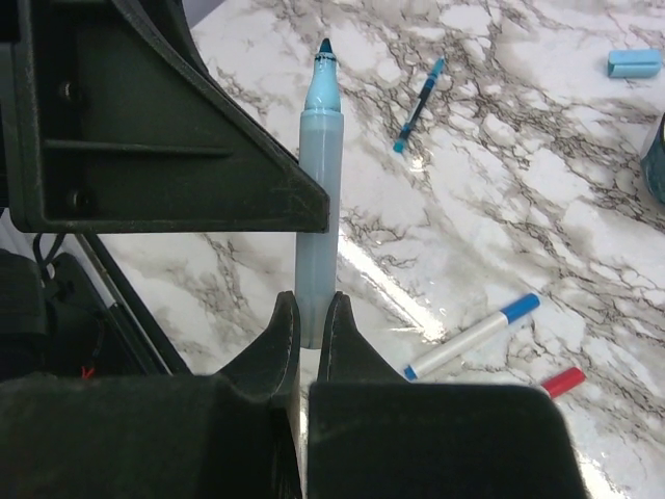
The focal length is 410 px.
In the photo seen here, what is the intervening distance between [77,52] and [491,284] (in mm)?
319

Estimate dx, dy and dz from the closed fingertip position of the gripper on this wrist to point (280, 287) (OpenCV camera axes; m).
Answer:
(-0.045, 0.013, 0.231)

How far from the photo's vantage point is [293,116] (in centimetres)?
44.0

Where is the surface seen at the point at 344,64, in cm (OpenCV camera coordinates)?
(1.0, -20.7, 45.0)

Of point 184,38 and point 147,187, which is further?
point 184,38

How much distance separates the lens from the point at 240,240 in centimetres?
40.4

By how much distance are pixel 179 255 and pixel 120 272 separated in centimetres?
6.8

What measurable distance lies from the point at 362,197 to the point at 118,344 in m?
0.272

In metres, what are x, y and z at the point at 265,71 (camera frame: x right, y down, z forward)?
(-0.081, -0.208, 0.469)

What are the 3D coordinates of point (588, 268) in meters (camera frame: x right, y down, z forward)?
(0.209, 0.014, 0.333)

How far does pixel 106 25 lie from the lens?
115 millimetres

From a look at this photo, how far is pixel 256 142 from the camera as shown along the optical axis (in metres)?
0.122

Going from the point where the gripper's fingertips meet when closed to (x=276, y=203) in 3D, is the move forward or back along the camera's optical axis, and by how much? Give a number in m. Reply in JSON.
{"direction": "back", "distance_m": 0.025}

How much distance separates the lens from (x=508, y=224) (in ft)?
1.175

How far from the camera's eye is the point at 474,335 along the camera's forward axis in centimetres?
32.6

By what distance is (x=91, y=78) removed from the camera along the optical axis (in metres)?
0.118

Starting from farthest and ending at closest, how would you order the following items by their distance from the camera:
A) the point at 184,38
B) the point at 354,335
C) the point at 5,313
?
the point at 5,313
the point at 184,38
the point at 354,335

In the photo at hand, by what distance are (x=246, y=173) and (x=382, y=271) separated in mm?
256

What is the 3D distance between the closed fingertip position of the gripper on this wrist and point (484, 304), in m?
0.233

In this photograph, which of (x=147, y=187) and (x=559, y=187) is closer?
(x=147, y=187)

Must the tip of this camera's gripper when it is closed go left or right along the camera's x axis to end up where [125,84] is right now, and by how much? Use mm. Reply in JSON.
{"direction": "left", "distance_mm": 55}

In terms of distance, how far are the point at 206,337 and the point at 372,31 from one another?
374 mm

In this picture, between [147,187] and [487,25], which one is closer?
[147,187]

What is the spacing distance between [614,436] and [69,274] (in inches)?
20.12

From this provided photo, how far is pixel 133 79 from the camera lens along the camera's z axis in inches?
4.65

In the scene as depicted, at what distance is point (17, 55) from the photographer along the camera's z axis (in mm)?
105

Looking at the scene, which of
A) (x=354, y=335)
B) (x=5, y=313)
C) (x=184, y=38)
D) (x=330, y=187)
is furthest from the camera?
(x=5, y=313)
